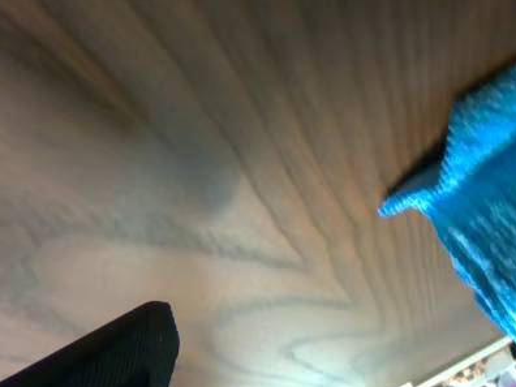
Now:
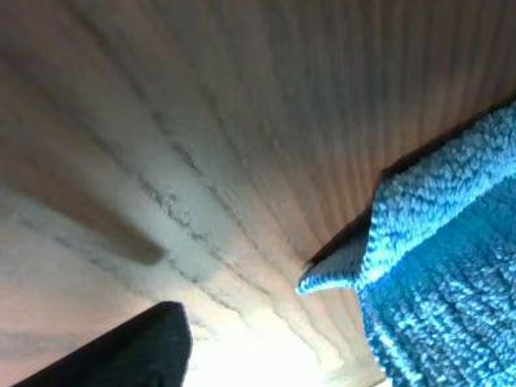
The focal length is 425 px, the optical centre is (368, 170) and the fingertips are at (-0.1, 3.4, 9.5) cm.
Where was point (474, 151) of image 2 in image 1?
out of view
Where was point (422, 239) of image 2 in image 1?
[492, 147]
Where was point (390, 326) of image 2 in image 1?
[462, 227]
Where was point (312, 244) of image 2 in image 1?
[392, 167]
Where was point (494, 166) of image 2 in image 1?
out of view
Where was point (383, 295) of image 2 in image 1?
[456, 205]
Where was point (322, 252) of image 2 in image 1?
[400, 178]
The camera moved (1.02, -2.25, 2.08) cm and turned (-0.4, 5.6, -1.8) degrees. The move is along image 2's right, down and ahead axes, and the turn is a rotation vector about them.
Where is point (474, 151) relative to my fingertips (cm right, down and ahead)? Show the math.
Match in image 1: out of view, so can't triangulate
Estimated depth ≈ 9.7 cm
Right of the camera = (x − centre x) × depth ÷ focal length = (474 − 368) × 9.7 ÷ 425 = 2.4 cm
Down from the camera = (y − centre y) × depth ÷ focal length = (151 − 170) × 9.7 ÷ 425 = -0.4 cm
Offset = (right, down, depth) − fingertips = (2.4, -0.4, 9.7) − (-0.1, 3.4, 9.5) = (2.5, -3.8, 0.2) cm
Between the fingers? no
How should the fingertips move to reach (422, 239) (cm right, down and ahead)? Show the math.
Match in image 1: (492, 147)
Lens distortion: small
Corrected for the turn = (492, 147) rotated by (0.4, -5.6, 1.8) degrees = (449, 148)
Disparity in y = 148 − 239 = -91 px
Pixels from centre = 148 − 170 = -22 px
Depth = (focal length × move down − pixels from centre × move ahead) ÷ disparity = (425 × (-2.25) − (-22) × 2.08) ÷ (-91) = (-956.25 − (-45.76)) ÷ (-91) = -910.49 ÷ (-91) = 10.0 cm
Right of the camera = (x − centre x) × depth ÷ focal length = (422 − 368) × 10.0 ÷ 425 = 1.3 cm
Down from the camera = (y − centre y) × depth ÷ focal length = (239 − 170) × 10.0 ÷ 425 = 1.6 cm
Offset = (right, down, depth) − fingertips = (1.3, 1.6, 10.0) − (-0.1, 3.4, 9.5) = (1.4, -1.8, 0.5) cm
Between the fingers? maybe
